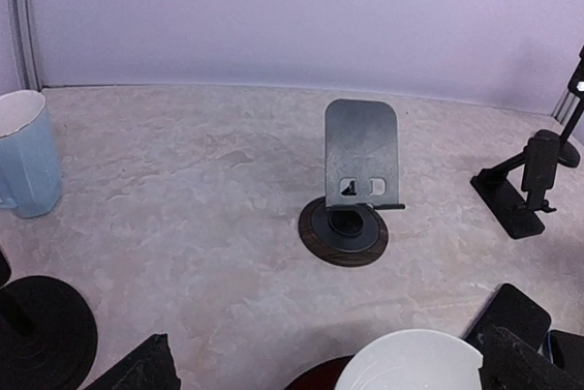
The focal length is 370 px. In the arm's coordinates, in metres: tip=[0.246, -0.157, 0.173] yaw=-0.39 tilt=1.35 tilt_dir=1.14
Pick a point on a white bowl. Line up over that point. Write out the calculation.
White bowl: pixel (412, 376)
Where the gripper would land: below the picture
Gap right in the picture ≈ 0.086 m
Gap up in the picture ≈ 0.043 m
Picture right, in the arm's axes = (cos(yaw), sin(yaw)) = (cos(-0.39), sin(-0.39)) = (0.925, -0.380)
Picture up, in the arm's axes = (-sin(yaw), cos(yaw)) = (0.380, 0.925)
Move = gap right · picture right + gap up · picture up = 0.086 · (0.925, -0.380) + 0.043 · (0.380, 0.925) = (0.096, 0.007) m
Goal = tip + move = (0.246, -0.157) + (0.096, 0.007) = (0.342, -0.150) m
Distance to move = √(0.096² + 0.007²) = 0.096 m
Lined up before moving (within 0.02 m)? 0.096 ≥ 0.02, so no
